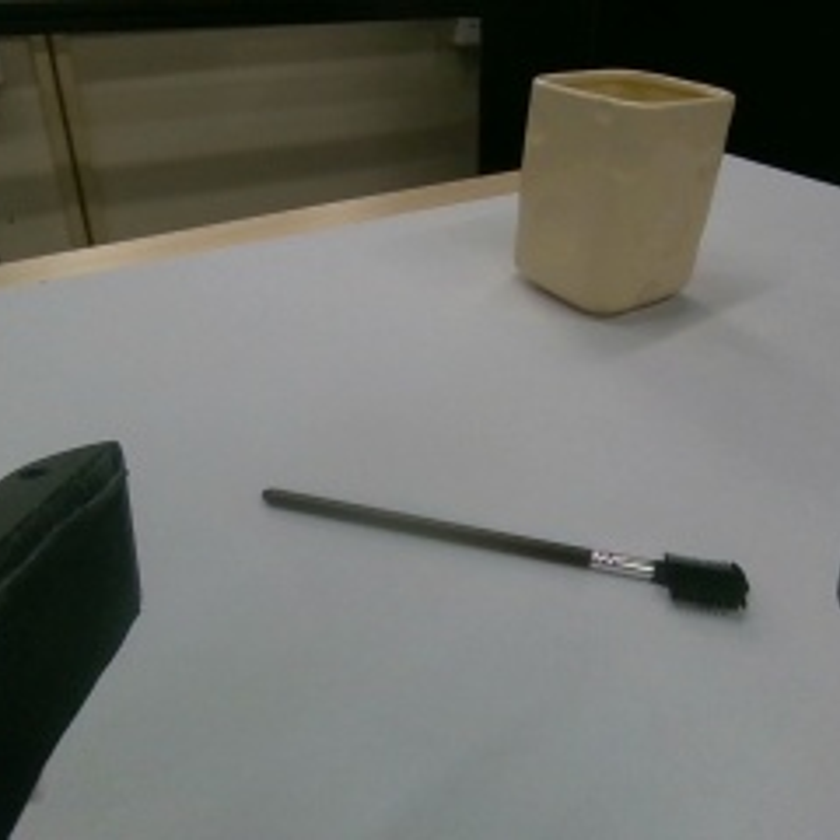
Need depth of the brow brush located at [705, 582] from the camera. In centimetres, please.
around 23.5cm
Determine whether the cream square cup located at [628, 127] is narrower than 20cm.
yes
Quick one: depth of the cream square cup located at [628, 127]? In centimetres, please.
around 34.6cm
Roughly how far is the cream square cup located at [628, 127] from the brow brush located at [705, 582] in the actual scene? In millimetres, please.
around 215mm
